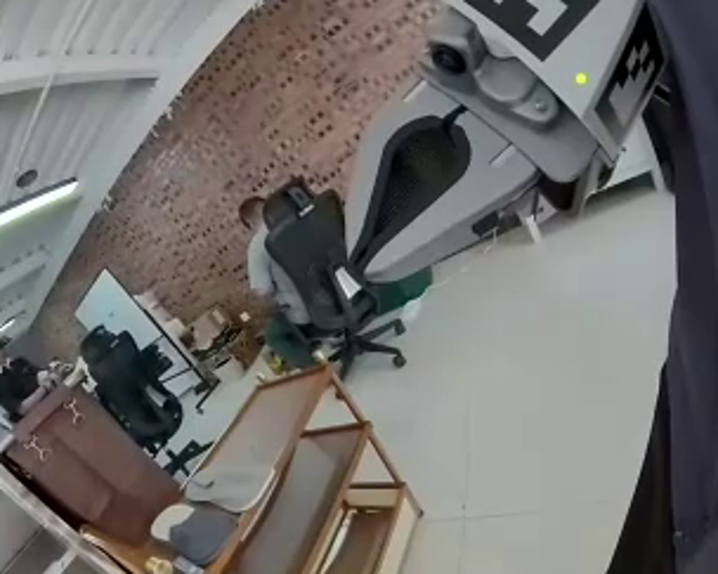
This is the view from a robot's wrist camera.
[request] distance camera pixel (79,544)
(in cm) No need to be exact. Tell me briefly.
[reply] The z-distance from the camera to pixel (79,544) is 43 cm.
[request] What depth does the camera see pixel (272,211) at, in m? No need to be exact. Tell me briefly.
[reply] From the viewpoint of this photo, pixel (272,211) is 1.70 m away.
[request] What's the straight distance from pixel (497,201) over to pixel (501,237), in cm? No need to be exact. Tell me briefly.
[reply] The distance separating pixel (497,201) and pixel (501,237) is roughly 316 cm.
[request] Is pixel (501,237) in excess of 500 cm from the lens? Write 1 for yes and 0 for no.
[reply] 0
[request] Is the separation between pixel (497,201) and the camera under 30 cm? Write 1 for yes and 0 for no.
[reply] 1
